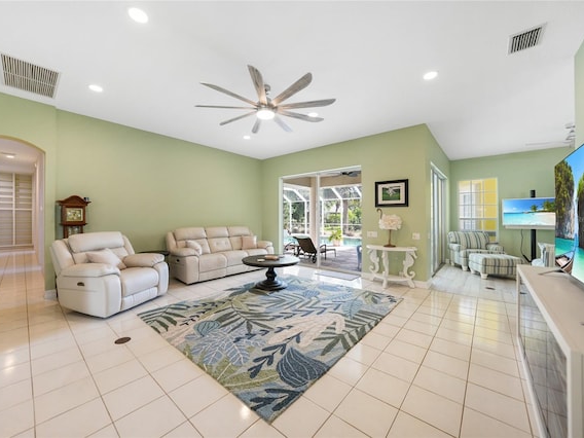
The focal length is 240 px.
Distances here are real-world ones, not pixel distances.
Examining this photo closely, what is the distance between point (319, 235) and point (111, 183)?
459cm

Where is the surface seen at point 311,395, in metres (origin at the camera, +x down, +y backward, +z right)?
(1.30, -1.74, 0.13)

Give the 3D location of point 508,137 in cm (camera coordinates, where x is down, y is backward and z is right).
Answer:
(-170, -513, 448)

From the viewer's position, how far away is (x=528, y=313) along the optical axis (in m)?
2.25

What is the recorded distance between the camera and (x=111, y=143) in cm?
418

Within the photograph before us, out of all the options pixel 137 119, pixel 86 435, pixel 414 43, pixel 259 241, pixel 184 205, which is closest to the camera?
pixel 86 435

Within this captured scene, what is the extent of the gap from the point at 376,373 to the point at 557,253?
2056 mm

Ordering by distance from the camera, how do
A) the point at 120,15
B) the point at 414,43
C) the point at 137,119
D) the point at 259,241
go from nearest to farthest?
the point at 120,15 < the point at 414,43 < the point at 137,119 < the point at 259,241

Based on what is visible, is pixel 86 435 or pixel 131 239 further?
pixel 131 239

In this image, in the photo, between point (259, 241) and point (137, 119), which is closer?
point (137, 119)

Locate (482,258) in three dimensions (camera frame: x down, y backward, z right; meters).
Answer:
(0.84, -5.15, 3.98)

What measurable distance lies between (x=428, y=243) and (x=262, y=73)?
397 cm

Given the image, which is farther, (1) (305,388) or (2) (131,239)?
(2) (131,239)

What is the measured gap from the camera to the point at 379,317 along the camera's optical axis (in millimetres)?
3067

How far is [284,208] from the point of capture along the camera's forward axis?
6.83m

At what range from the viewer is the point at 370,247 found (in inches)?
181

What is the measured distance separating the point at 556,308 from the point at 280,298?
2958mm

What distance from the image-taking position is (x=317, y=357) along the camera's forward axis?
7.19ft

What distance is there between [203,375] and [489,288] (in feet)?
16.3

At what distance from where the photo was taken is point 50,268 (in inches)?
139

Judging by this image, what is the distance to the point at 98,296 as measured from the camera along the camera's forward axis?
2828mm

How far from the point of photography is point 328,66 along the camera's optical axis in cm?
268

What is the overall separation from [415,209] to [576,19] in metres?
2.80
